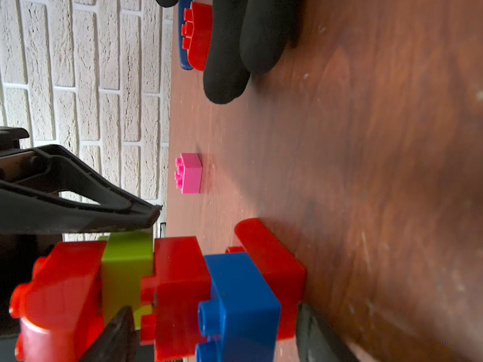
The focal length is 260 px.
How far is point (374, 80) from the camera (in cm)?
7.1
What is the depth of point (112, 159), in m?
0.639
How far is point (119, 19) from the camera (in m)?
0.557
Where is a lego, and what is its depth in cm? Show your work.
Location: (181, 266)
Edges: (148, 299), (208, 299)
Apparent size = 208 - 148 = 60 px
Physical size ≈ 2.1 cm
Depth = focal length · physical size / apparent size = 260 · 2.1 / 60 = 9.1 cm
